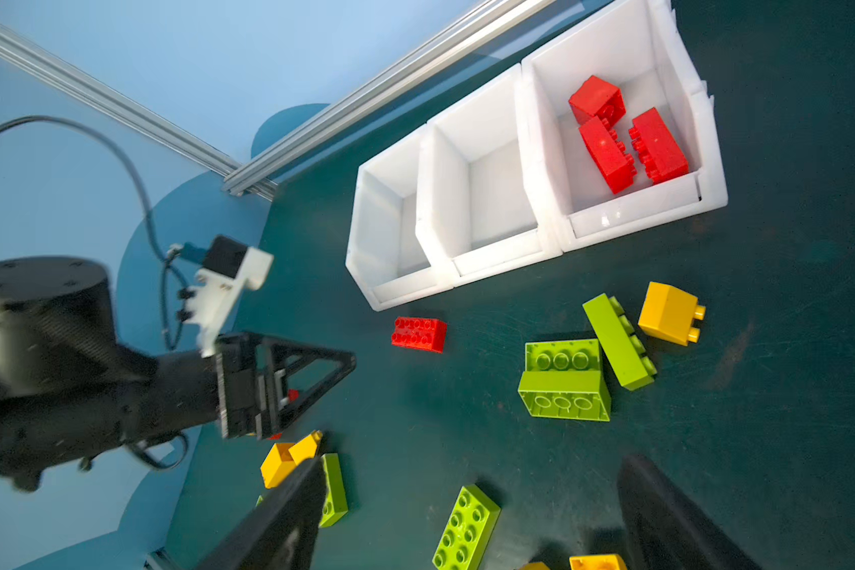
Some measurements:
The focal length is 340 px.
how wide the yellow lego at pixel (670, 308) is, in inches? 1.3 in
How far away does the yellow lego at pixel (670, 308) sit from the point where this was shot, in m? 0.241 m
